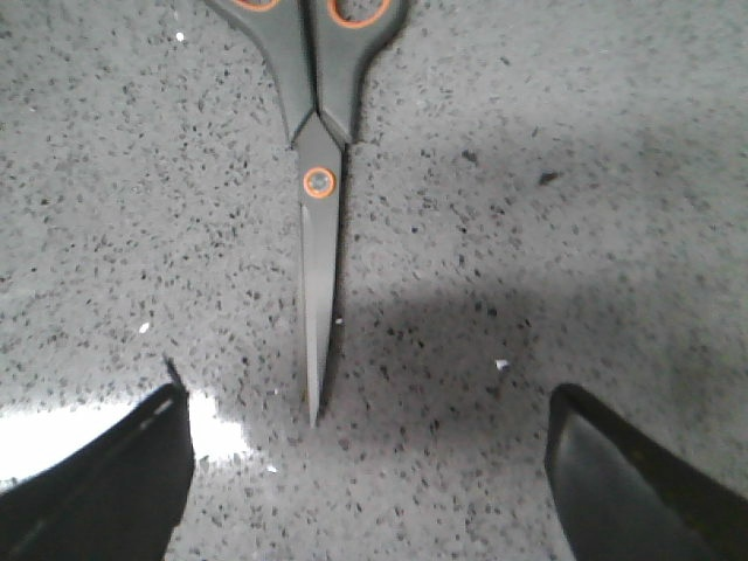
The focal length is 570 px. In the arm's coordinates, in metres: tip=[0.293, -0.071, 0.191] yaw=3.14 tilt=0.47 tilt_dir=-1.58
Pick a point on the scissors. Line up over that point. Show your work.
Scissors: at (318, 53)
Going straight down, the gripper lands at: (379, 386)
Error right in the picture ≈ -0.017 m
Error up in the picture ≈ 0.115 m
Picture right, in the arm's axes = (cos(yaw), sin(yaw)) = (cos(3.14), sin(3.14)) = (-1.000, 0.002)
Picture up, in the arm's axes = (-sin(yaw), cos(yaw)) = (-0.002, -1.000)
Move = error right * picture right + error up * picture up = -0.017 * (-1.000, 0.002) + 0.115 * (-0.002, -1.000) = (0.017, -0.115) m
Target = tip + move = (0.293, -0.071) + (0.017, -0.115) = (0.310, -0.186) m
Distance to move = sqrt(0.017^2 + (-0.115)^2) = 0.116 m
Lined up before moving (within 0.02 m)? 0.116 >= 0.02, so no
